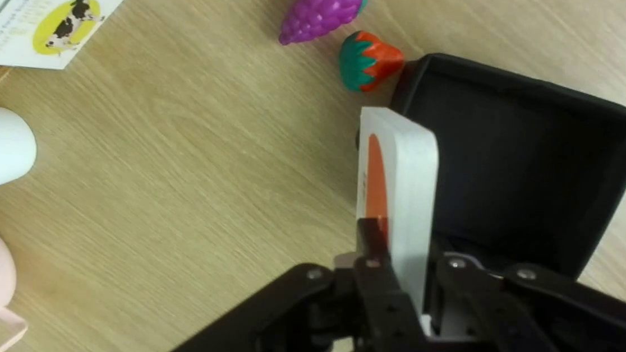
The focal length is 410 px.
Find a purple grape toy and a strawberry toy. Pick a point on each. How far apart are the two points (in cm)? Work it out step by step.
Purple grape toy: at (323, 11), depth ~ 29.6 cm
Strawberry toy: at (371, 60), depth ~ 30.0 cm
Offset in the image plane ~ 4.9 cm
Depth offset = 30.0 - 29.6 = 0.4 cm
Total distance = sqrt(offset in the image plane**2 + depth offset**2) = sqrt(4.9**2 + 0.4**2) = 4.9 cm
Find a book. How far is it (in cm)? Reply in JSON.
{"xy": [24, 29], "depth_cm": 27.8}
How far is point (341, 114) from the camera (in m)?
0.353
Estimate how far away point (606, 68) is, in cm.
33.4
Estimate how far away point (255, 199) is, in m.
0.375
